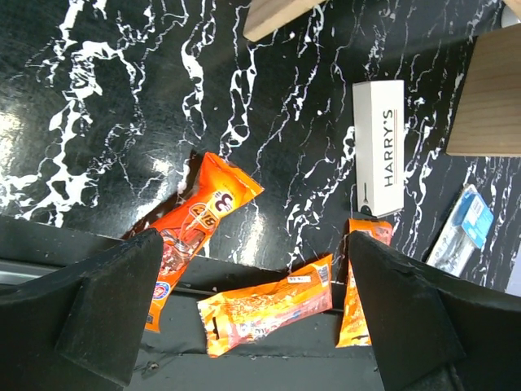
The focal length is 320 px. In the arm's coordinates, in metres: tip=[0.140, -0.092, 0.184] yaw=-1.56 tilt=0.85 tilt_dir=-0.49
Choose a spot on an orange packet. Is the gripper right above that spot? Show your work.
Orange packet: pixel (238, 317)
Where the gripper would land: (169, 193)
Error right in the image ~ 0.066 m
Error up in the image ~ -0.137 m
Image right, in the arm's axes = (cos(yaw), sin(yaw)) = (cos(-1.56), sin(-1.56)) = (0.011, -1.000)
Image up, in the arm's axes = (-sin(yaw), cos(yaw)) = (1.000, 0.011)
Move = error right * image right + error up * image up = 0.066 * (0.011, -1.000) + (-0.137) * (1.000, 0.011) = (-0.136, -0.068) m
Goal = tip + move = (0.140, -0.092) + (-0.136, -0.068) = (0.004, -0.160) m
Length of the move = sqrt((-0.136)**2 + (-0.068)**2) = 0.152 m
Lined up (within 0.02 m)? 0.152 >= 0.02, so no
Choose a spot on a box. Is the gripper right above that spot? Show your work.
Box: pixel (377, 99)
Where the gripper would land: (169, 193)
Error right in the image ~ 0.238 m
Error up in the image ~ 0.104 m
Image right, in the arm's axes = (cos(yaw), sin(yaw)) = (cos(-1.56), sin(-1.56)) = (0.011, -1.000)
Image up, in the arm's axes = (-sin(yaw), cos(yaw)) = (1.000, 0.011)
Move = error right * image right + error up * image up = 0.238 * (0.011, -1.000) + 0.104 * (1.000, 0.011) = (0.107, -0.237) m
Goal = tip + move = (0.140, -0.092) + (0.107, -0.237) = (0.247, -0.329) m
Length of the move = sqrt(0.107**2 + (-0.237)**2) = 0.260 m
Lined up (within 0.02 m)? 0.260 >= 0.02, so no
